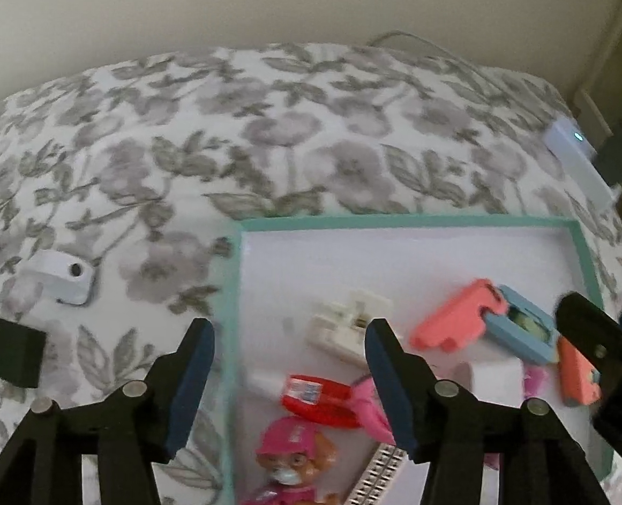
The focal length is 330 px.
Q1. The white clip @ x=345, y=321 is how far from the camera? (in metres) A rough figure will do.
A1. 0.17 m

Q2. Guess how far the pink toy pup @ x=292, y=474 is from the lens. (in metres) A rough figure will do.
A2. 0.15 m

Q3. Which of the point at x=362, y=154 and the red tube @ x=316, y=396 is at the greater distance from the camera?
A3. the point at x=362, y=154

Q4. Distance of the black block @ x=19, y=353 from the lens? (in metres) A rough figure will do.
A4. 0.17 m

